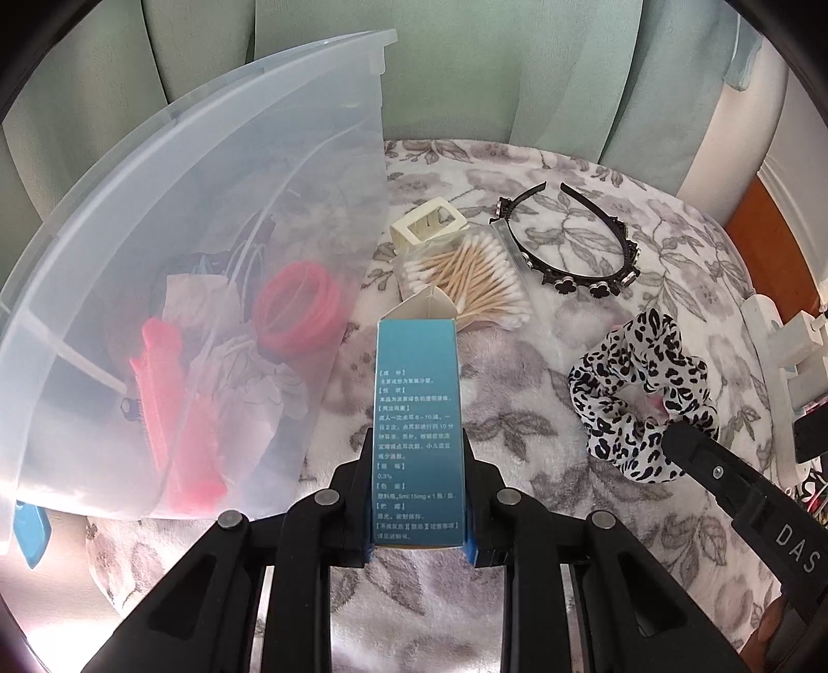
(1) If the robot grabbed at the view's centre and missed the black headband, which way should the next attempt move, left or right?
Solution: right
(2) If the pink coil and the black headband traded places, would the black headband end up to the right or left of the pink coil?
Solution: left
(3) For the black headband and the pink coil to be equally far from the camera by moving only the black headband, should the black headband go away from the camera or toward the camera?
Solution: toward the camera
